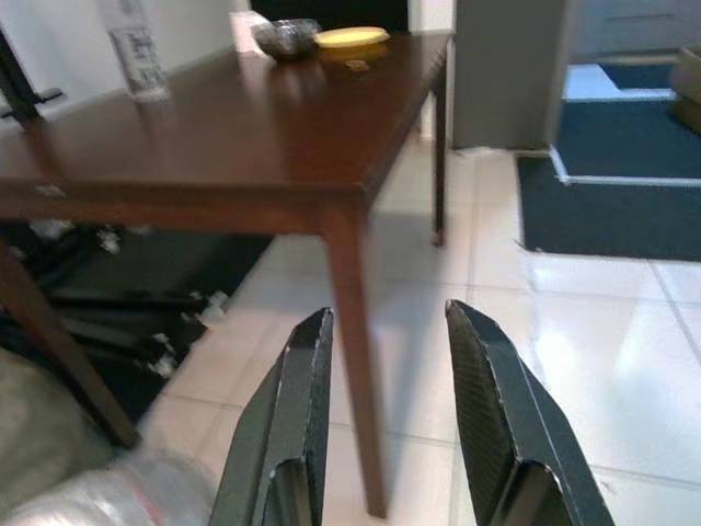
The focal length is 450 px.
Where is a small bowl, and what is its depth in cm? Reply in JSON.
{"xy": [283, 38], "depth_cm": 105.5}
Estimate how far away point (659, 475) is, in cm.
84.7
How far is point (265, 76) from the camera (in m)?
0.94
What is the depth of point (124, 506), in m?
0.65
